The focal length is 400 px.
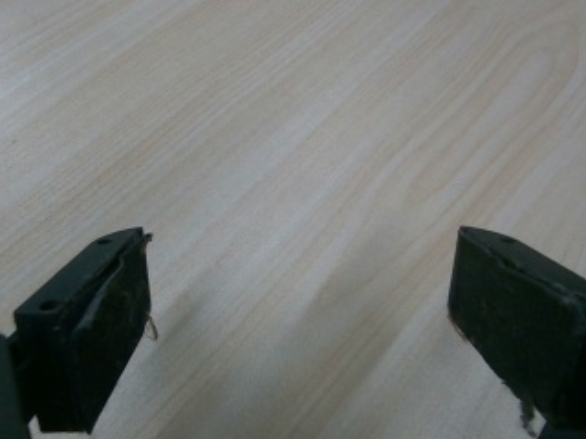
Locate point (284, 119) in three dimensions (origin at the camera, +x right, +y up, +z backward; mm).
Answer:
(-3, 37, -149)

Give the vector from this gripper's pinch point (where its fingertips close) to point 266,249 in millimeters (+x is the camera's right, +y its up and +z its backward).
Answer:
(-12, -3, -12)

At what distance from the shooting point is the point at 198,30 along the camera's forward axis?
0.545 ft

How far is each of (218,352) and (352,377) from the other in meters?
0.038

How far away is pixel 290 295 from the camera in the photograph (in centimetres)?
12.0

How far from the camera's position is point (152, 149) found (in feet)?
0.452

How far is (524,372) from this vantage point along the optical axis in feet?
0.251

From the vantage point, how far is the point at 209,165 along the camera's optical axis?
0.450ft

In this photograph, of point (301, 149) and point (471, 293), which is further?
point (301, 149)

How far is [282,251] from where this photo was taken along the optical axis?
0.126m

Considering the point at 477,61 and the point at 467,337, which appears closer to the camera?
the point at 467,337

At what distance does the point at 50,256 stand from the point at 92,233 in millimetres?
14

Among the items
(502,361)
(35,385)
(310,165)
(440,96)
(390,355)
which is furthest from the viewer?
(440,96)

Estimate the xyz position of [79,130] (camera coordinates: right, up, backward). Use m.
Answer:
(-0.078, 0.032, -0.139)

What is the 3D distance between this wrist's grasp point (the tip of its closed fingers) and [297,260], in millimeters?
14

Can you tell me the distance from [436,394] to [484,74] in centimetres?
12.9

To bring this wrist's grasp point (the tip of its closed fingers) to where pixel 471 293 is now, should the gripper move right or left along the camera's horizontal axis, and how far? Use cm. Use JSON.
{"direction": "right", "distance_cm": 3.7}

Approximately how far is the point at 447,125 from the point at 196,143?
9.5 cm

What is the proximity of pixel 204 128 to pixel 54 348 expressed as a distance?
0.101 m

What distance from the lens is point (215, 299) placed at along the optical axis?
0.117 m

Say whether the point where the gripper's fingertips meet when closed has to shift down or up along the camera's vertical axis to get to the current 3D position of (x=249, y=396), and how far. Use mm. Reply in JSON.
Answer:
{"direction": "down", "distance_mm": 41}

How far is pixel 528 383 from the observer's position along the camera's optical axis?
7.6 centimetres

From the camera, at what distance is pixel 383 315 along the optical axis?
4.73 inches

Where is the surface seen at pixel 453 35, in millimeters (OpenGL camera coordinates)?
(70, 81, -177)

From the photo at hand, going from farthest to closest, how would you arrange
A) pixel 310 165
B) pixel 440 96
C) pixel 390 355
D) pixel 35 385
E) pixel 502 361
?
1. pixel 440 96
2. pixel 310 165
3. pixel 390 355
4. pixel 502 361
5. pixel 35 385

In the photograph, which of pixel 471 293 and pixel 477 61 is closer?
pixel 471 293

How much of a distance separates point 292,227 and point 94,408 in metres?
0.078
